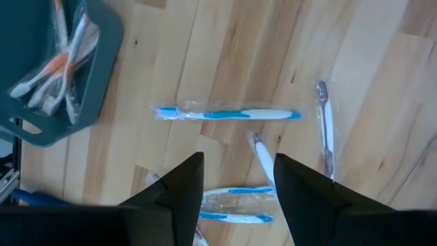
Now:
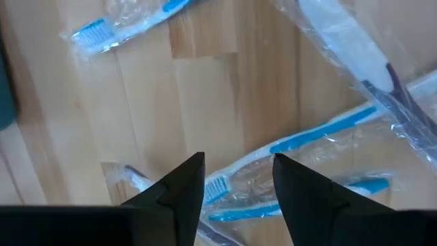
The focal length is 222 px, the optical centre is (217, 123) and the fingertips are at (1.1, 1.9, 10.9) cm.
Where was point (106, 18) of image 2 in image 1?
[177, 107]
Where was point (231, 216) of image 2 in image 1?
[201, 215]
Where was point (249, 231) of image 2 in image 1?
[205, 225]
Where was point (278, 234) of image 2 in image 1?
[219, 231]
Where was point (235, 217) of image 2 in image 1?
[203, 216]
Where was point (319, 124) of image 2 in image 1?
[251, 187]
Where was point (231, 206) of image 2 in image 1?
[204, 210]
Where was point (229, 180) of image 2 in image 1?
[205, 198]
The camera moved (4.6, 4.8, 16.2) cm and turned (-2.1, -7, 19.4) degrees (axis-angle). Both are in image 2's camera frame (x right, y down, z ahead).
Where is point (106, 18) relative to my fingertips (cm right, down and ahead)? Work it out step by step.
In image 1: (177, 107)
Lens distortion: small
Without the rotation = (177, 107) rotated by (2.1, 7, -19.4) degrees = (200, 109)
Disparity in x = 200 - 106 = 94 px
Pixels from centre = 200 - 217 = -17 px
Depth = (focal length * move right - pixels from centre * move ahead) / disparity = (222 * 4.6 - (-17) * 16.2) / 94 = (1021.2 - (-275.4)) / 94 = 1296.6 / 94 = 13.8 cm
Right of the camera = (x - centre x) * depth / focal length = (106 - 217) * 13.8 / 222 = -6.9 cm
Down from the camera = (y - centre y) * depth / focal length = (18 - 123) * 13.8 / 222 = -6.5 cm
From the fingertips = (right, down, depth) - fingertips = (-6.9, -6.5, 13.8) - (1.1, 1.9, 10.9) = (-8.0, -8.4, 2.9) cm
Between the fingers? no
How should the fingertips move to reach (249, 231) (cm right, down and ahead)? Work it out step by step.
In image 1: (205, 225)
Lens distortion: small
Without the rotation = (205, 225) rotated by (2.1, 7, -19.4) degrees = (265, 210)
Disparity in y = 210 - 231 = -21 px
Pixels from centre = 210 - 123 = 87 px
Depth = (focal length * move down - pixels from centre * move ahead) / disparity = (222 * 4.8 - 87 * 16.2) / (-21) = (1065.6 - 1409.4) / (-21) = -343.8 / (-21) = 16.4 cm
Right of the camera = (x - centre x) * depth / focal length = (249 - 217) * 16.4 / 222 = 2.4 cm
Down from the camera = (y - centre y) * depth / focal length = (231 - 123) * 16.4 / 222 = 8.0 cm
From the fingertips = (right, down, depth) - fingertips = (2.4, 8.0, 16.4) - (1.1, 1.9, 10.9) = (1.3, 6.1, 5.5) cm
Between the fingers? no
